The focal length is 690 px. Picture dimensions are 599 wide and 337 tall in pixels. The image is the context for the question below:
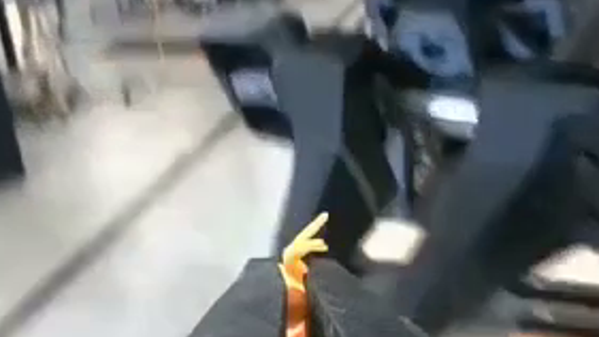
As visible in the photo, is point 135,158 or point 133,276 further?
point 135,158

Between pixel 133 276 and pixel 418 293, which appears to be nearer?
pixel 418 293

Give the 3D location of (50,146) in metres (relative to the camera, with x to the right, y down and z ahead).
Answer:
(-1.379, -0.123, 3.695)

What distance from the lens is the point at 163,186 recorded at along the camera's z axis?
3131 mm

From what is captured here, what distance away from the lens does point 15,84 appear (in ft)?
13.889

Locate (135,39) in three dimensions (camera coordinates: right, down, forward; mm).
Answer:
(-1373, -1071, 5653)

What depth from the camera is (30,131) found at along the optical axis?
3917mm

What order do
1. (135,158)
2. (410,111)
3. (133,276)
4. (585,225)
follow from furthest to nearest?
(135,158) > (133,276) > (410,111) > (585,225)

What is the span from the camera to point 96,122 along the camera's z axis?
156.05 inches

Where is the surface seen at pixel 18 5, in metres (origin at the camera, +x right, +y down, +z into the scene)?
(-1.977, -1.145, 4.674)

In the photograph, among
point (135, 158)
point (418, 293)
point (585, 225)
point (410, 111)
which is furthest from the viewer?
point (135, 158)

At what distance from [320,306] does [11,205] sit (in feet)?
10.712

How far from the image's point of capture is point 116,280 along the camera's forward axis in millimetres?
2436

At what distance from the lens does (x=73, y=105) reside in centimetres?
428.3

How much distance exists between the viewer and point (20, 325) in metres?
2.217

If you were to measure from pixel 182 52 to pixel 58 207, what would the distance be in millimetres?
2435

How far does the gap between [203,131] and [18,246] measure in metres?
1.317

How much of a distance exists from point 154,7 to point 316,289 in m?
6.006

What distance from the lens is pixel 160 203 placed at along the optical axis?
2.971 metres

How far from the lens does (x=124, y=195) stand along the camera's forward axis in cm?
308.6

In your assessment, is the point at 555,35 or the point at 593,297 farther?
the point at 593,297

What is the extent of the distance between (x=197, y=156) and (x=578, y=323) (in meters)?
2.836

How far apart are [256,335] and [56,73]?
16.436 feet
